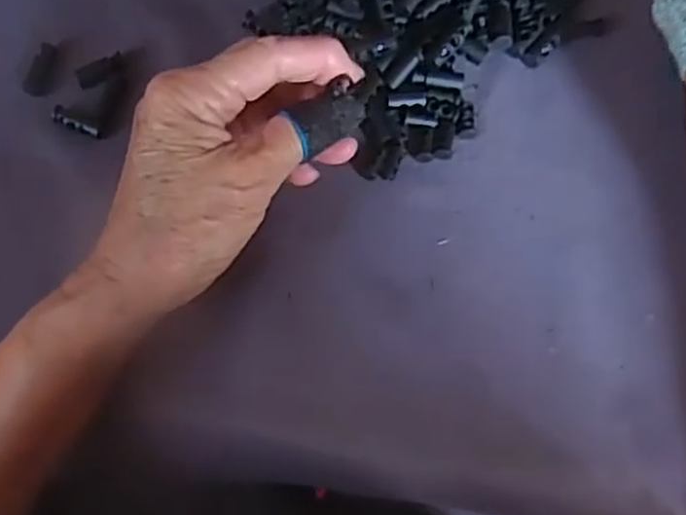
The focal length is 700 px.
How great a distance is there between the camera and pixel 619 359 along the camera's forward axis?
1.095 ft

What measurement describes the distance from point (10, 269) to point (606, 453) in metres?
0.280

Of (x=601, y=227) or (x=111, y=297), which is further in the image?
(x=601, y=227)

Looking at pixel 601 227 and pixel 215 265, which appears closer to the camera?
pixel 215 265

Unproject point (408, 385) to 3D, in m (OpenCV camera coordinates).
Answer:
(0.027, 0.057, 0.319)

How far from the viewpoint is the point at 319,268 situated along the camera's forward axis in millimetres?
324

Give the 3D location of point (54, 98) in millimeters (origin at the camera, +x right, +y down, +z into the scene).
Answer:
(-137, -76, 322)

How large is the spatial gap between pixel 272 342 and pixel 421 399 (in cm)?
7.0

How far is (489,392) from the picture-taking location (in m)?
0.323

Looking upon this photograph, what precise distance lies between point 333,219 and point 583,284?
117 millimetres

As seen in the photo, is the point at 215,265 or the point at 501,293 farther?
the point at 501,293

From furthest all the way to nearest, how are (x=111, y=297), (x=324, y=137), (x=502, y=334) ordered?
(x=502, y=334)
(x=324, y=137)
(x=111, y=297)

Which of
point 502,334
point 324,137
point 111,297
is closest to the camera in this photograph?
point 111,297

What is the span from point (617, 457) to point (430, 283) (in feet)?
0.352

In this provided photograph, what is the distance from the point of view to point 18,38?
0.326 meters

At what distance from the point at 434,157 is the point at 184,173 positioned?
136 mm

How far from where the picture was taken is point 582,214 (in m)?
0.353

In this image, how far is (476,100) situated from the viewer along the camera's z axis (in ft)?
1.183

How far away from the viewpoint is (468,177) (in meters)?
0.350

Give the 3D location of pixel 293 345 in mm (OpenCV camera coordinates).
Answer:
(-23, 40, 316)

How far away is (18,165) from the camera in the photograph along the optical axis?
0.312 m

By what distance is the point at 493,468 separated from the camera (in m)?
0.316

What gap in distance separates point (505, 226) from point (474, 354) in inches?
2.48
